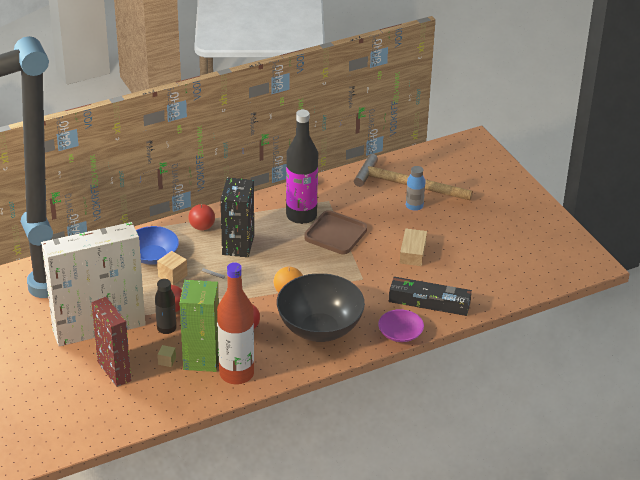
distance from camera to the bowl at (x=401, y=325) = 3.49 m
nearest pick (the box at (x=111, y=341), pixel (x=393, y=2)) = the box at (x=111, y=341)
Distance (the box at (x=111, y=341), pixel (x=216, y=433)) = 1.27 m
